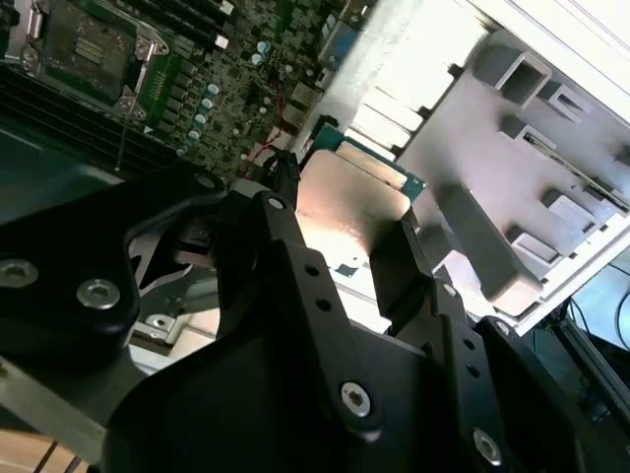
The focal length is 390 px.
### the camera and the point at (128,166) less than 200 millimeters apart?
No.

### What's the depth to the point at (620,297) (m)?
1.356 meters.

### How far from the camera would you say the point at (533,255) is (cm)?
38.6 centimeters.

